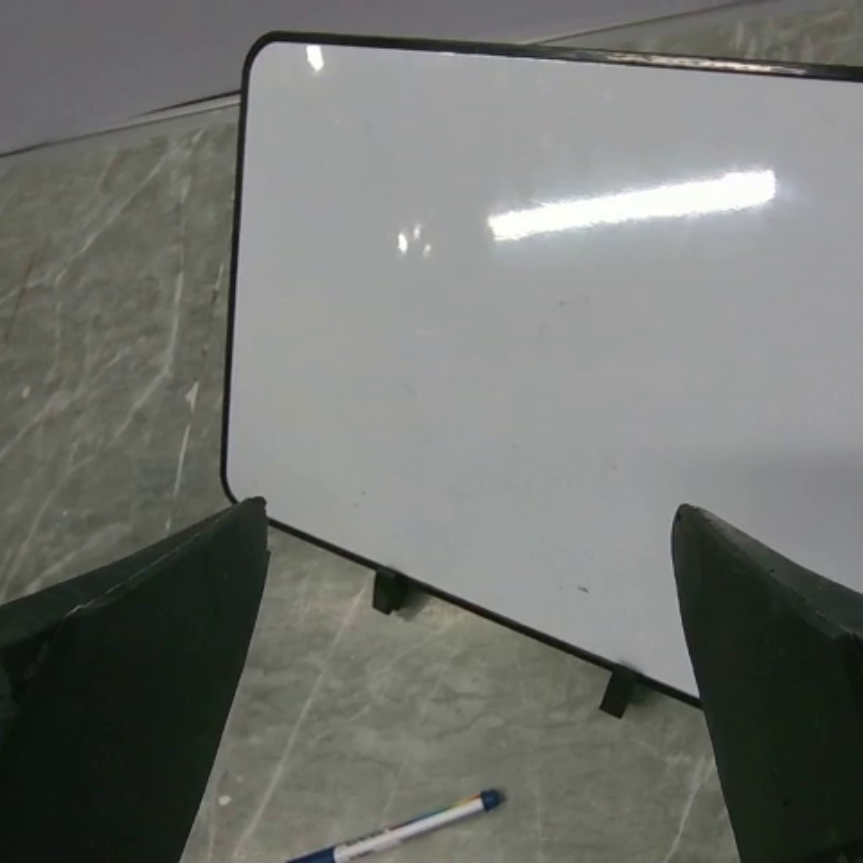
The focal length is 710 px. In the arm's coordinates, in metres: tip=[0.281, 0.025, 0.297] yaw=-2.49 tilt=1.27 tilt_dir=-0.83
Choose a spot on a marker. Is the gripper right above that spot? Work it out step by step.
Marker: at (486, 800)
Spot straight below the gripper: (624, 635)
Gap right in the picture ≈ -0.086 m
Gap up in the picture ≈ -0.084 m
Picture right, in the arm's axes = (cos(yaw), sin(yaw)) = (cos(-2.49), sin(-2.49)) = (-0.795, -0.606)
Picture up, in the arm's axes = (-sin(yaw), cos(yaw)) = (0.606, -0.795)
Move = gap right * picture right + gap up * picture up = -0.086 * (-0.795, -0.606) + (-0.084) * (0.606, -0.795) = (0.017, 0.119) m
Goal = tip + move = (0.281, 0.025) + (0.017, 0.119) = (0.298, 0.144) m
Distance to move = sqrt(0.017^2 + 0.119^2) = 0.120 m
Lined up (within 0.02 m)? 0.120 >= 0.02, so no
